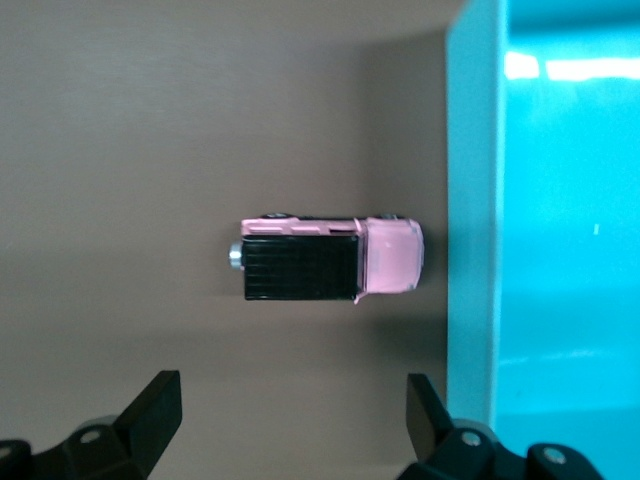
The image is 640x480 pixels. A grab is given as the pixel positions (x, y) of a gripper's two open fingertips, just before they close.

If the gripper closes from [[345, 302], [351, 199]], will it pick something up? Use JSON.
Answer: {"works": true}

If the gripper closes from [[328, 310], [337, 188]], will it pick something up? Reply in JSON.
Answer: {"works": true}

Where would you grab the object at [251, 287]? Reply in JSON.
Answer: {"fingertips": [[326, 301], [327, 202]]}

